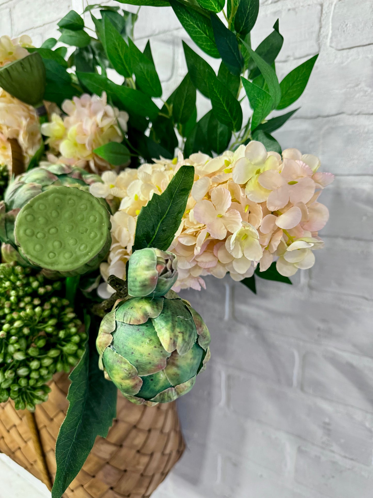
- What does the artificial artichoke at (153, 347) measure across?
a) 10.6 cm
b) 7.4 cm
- b)
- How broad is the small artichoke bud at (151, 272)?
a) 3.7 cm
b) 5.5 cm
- a)
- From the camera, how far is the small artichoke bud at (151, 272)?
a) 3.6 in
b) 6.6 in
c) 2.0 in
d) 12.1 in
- d)
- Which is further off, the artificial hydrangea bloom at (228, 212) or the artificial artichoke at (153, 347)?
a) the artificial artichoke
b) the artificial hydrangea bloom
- b)
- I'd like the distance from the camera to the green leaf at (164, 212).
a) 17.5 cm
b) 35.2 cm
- b)
